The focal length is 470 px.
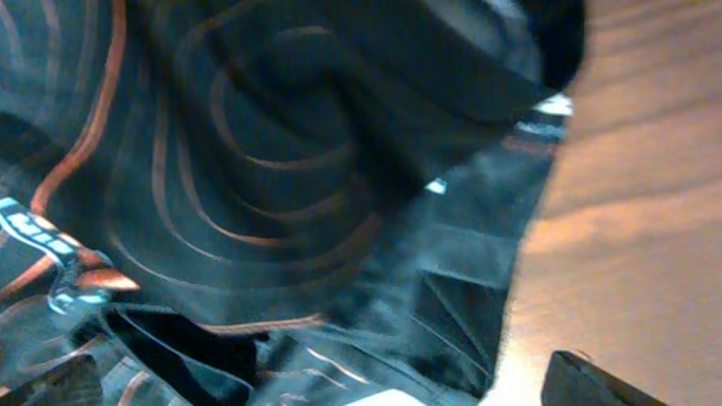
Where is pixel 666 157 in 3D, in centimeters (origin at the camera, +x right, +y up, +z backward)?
(11.5, 1.7, -18.8)

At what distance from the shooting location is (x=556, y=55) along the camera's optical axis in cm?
15.9

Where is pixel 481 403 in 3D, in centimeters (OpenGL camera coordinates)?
(5.1, -8.5, -19.9)

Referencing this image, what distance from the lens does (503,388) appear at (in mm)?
199

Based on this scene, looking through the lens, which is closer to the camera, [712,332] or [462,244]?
[462,244]

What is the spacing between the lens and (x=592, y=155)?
18.5 centimetres

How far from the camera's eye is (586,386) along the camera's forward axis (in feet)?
0.260

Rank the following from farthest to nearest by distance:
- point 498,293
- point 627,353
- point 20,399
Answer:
point 627,353, point 498,293, point 20,399

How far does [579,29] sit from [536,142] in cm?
3.8

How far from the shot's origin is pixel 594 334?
198 mm

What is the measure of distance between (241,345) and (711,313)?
19.0cm

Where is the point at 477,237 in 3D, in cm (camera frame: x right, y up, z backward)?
(4.0, -1.2, -16.6)

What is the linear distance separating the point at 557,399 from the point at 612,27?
0.470ft

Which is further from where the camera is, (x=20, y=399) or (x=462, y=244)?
(x=462, y=244)

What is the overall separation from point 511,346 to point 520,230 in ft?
0.184

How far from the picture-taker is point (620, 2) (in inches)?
6.90

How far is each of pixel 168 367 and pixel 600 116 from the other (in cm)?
18.0

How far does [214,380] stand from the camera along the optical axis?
0.159 metres

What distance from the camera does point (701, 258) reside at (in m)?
0.196

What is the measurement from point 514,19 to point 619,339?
136 mm

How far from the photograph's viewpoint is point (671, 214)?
0.192 m

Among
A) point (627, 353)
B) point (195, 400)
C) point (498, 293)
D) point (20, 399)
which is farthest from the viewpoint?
point (627, 353)
